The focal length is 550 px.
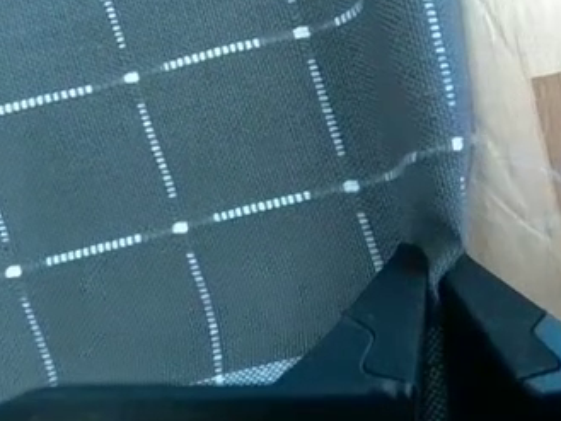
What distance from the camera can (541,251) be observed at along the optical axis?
0.099 m

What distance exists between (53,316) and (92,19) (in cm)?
5.9

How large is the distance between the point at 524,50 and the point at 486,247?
39 mm

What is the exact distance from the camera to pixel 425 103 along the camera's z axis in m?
0.097

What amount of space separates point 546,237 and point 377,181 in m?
0.034

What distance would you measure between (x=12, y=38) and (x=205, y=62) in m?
0.039

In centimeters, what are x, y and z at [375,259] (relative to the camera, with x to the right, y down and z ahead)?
(1.9, 0.9, 10.5)

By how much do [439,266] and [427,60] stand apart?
3.7 centimetres

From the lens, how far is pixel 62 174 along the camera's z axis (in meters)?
0.117

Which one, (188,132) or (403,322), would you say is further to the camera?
(188,132)

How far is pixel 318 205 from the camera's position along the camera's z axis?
107 mm

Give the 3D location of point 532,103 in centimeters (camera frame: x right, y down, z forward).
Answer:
(4.8, -2.0, 9.7)

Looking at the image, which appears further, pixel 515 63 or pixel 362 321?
pixel 515 63

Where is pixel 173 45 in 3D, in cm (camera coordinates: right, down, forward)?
(-2.0, -3.2, 11.0)

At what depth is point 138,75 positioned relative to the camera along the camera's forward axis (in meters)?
0.112

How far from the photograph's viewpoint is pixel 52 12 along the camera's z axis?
11.4cm

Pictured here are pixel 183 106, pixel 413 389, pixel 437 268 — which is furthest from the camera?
pixel 183 106

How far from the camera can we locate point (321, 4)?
0.338ft

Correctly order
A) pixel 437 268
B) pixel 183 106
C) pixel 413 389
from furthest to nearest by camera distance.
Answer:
pixel 183 106 > pixel 437 268 > pixel 413 389

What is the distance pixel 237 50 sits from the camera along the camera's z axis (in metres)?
0.107

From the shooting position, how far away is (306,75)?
105 mm

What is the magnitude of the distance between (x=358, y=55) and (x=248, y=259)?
1.77 inches

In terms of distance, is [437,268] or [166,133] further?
[166,133]
